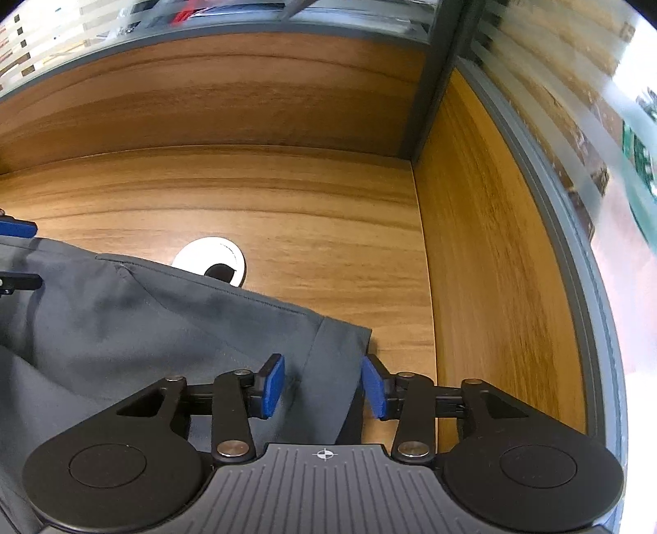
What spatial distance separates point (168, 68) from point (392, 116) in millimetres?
218

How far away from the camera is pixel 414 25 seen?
0.586 feet

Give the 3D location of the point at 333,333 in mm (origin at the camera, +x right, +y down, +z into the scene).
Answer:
(7, 34, 185)

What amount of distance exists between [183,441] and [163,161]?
0.997 ft

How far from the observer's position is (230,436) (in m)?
0.059

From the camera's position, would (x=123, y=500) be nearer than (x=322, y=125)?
Yes

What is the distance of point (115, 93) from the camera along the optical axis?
215mm

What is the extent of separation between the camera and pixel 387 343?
20.1cm

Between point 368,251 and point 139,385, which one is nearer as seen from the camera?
point 139,385

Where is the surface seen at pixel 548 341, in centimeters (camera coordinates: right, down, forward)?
(10.4, 2.9, 10.9)

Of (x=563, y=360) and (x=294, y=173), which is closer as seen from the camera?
(x=563, y=360)

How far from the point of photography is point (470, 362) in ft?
0.569

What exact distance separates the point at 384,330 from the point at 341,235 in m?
0.084

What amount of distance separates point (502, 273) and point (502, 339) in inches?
1.48

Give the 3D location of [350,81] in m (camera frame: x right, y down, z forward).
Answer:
(0.026, -0.173, 0.226)

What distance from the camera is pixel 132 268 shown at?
193 millimetres

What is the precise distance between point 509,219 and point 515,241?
0.014m

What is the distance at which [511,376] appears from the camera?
13.1 centimetres

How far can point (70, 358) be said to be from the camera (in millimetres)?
157

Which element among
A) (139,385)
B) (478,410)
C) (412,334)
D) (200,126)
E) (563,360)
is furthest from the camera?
(200,126)

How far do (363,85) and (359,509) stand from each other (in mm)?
283

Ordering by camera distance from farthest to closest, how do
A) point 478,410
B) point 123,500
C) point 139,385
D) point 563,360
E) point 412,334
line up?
point 412,334, point 139,385, point 563,360, point 478,410, point 123,500

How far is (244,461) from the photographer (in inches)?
2.04
